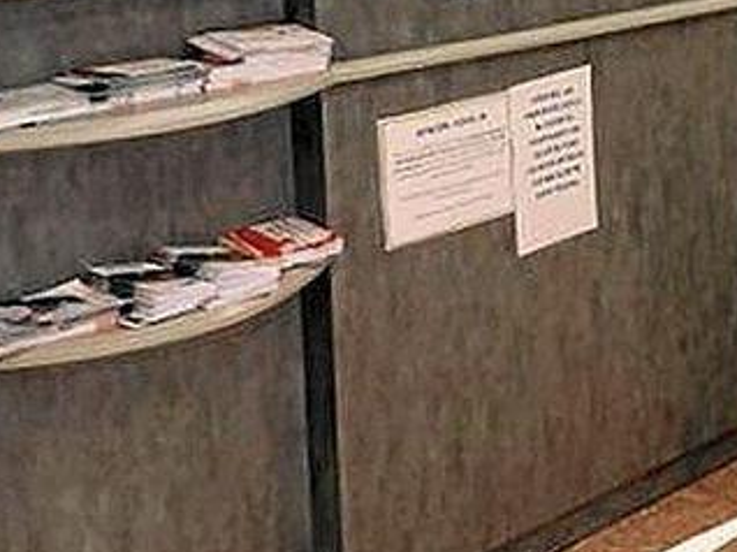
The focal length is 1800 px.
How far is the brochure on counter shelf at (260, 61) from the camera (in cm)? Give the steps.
Opposite edges: (199, 59), (334, 41)
Physical size ≈ 21.5 cm
Apparent size = √((334 - 199)² + (59 - 41)²) = 136 px
Depth = focal length · physical size / apparent size = 1800 · 21.5 / 136 = 284.6 cm
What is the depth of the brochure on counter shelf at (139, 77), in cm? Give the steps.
Opposite edges: (51, 82), (206, 66)
Physical size ≈ 23.2 cm
Apparent size = √((206 - 51)² + (82 - 66)²) = 156 px
Depth = focal length · physical size / apparent size = 1800 · 23.2 / 156 = 267.7 cm
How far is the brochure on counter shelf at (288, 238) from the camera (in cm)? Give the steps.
Opposite edges: (226, 248), (339, 236)
Physical size ≈ 18.7 cm
Apparent size = √((339 - 226)² + (248 - 236)²) = 114 px
Depth = focal length · physical size / apparent size = 1800 · 18.7 / 114 = 295.3 cm
